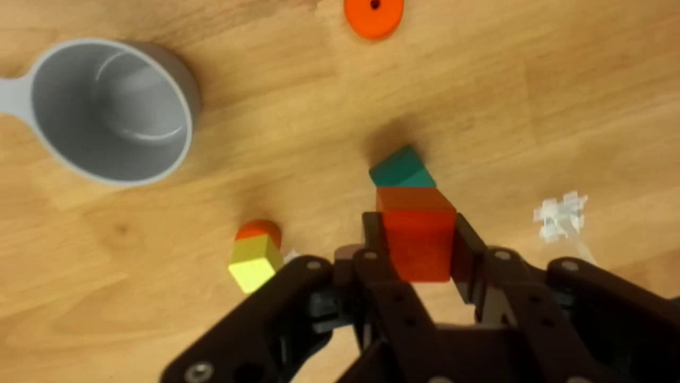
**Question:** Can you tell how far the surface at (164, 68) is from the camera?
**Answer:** 8.5 in.

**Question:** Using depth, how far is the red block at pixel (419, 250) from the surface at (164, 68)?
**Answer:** 6.6 in.

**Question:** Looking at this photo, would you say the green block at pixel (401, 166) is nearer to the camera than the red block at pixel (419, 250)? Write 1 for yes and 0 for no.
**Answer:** 0

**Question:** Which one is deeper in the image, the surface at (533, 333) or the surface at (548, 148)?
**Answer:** The surface at (548, 148).

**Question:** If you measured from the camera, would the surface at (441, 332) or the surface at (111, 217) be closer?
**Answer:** The surface at (441, 332).

